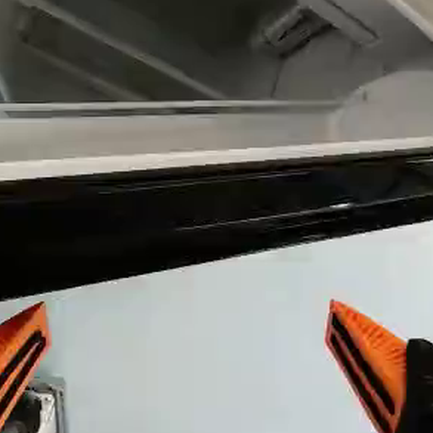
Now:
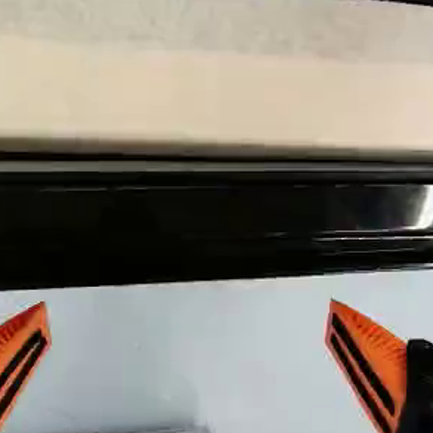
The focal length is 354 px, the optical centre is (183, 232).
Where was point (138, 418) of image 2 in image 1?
out of view
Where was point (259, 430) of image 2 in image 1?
[114, 399]
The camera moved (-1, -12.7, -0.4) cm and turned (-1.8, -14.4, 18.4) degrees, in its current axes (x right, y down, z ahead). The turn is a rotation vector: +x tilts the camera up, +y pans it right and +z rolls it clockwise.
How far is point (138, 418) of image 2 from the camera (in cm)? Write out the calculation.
In image 1: out of view, so can't triangulate
Estimated depth ≈ 92.0 cm
